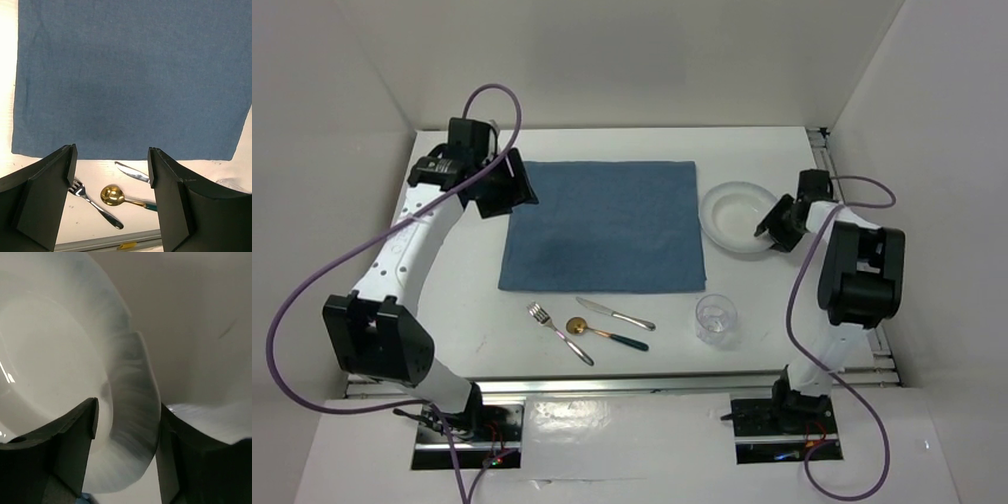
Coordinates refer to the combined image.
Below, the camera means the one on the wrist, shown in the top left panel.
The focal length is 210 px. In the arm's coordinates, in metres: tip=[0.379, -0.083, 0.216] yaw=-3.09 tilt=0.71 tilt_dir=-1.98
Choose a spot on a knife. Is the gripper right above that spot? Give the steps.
Knife: pixel (132, 171)
Where the gripper would land: (71, 108)
Error right in the picture ≈ 0.113 m
Error up in the picture ≈ -0.133 m
Picture right, in the arm's axes = (cos(yaw), sin(yaw)) = (cos(-3.09), sin(-3.09)) = (-0.999, -0.052)
Picture up, in the arm's axes = (-sin(yaw), cos(yaw)) = (0.052, -0.999)
Move = error right · picture right + error up · picture up = 0.113 · (-0.999, -0.052) + (-0.133) · (0.052, -0.999) = (-0.120, 0.127) m
New position = tip + move = (0.379, -0.083) + (-0.120, 0.127) = (0.259, 0.044) m
Length of the move = √((-0.120)² + 0.127²) = 0.175 m
Lined up (within 0.02 m)? 0.175 ≥ 0.02, so no
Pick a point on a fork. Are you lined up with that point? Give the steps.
Fork: pixel (93, 201)
Where the gripper would land: (71, 108)
Error right in the picture ≈ 0.035 m
Error up in the picture ≈ -0.185 m
Picture right, in the arm's axes = (cos(yaw), sin(yaw)) = (cos(-3.09), sin(-3.09)) = (-0.999, -0.052)
Picture up, in the arm's axes = (-sin(yaw), cos(yaw)) = (0.052, -0.999)
Move = error right · picture right + error up · picture up = 0.035 · (-0.999, -0.052) + (-0.185) · (0.052, -0.999) = (-0.045, 0.183) m
New position = tip + move = (0.379, -0.083) + (-0.045, 0.183) = (0.334, 0.100) m
Length of the move = √((-0.045)² + 0.183²) = 0.188 m
Lined up (within 0.02 m)? 0.188 ≥ 0.02, so no
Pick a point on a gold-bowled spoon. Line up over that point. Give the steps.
Gold-bowled spoon: pixel (111, 196)
Where the gripper would land: (71, 108)
Error right in the picture ≈ 0.069 m
Error up in the picture ≈ -0.177 m
Picture right, in the arm's axes = (cos(yaw), sin(yaw)) = (cos(-3.09), sin(-3.09)) = (-0.999, -0.052)
Picture up, in the arm's axes = (-sin(yaw), cos(yaw)) = (0.052, -0.999)
Move = error right · picture right + error up · picture up = 0.069 · (-0.999, -0.052) + (-0.177) · (0.052, -0.999) = (-0.078, 0.173) m
New position = tip + move = (0.379, -0.083) + (-0.078, 0.173) = (0.301, 0.090) m
Length of the move = √((-0.078)² + 0.173²) = 0.190 m
Already lined up (within 0.02 m)? 0.190 ≥ 0.02, so no
